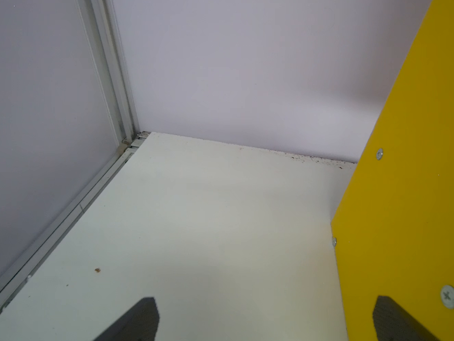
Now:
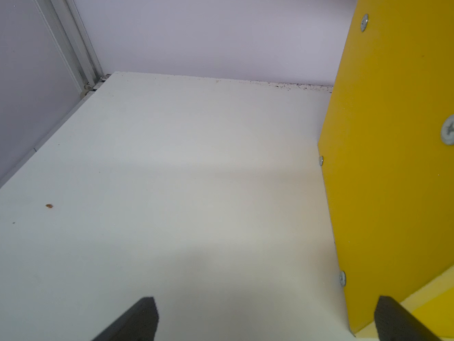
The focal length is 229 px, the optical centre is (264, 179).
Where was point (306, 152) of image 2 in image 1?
[320, 230]
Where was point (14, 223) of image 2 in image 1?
[67, 285]
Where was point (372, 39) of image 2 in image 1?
[385, 172]
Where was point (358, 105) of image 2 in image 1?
[372, 218]
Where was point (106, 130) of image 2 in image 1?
[145, 194]
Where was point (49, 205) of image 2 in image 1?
[97, 269]
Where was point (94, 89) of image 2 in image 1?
[132, 146]
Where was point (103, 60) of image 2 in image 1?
[141, 116]
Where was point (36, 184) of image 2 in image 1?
[86, 245]
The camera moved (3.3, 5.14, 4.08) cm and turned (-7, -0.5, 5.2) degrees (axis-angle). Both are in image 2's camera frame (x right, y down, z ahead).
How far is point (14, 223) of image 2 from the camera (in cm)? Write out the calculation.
Match in image 1: (67, 285)
Lens distortion: small, but non-square pixels can throw off triangulation
Estimated depth ≈ 19.8 cm
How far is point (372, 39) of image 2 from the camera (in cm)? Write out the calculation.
Match in image 1: (385, 172)
Lens distortion: small, but non-square pixels can throw off triangulation
Estimated depth ≈ 16.0 cm
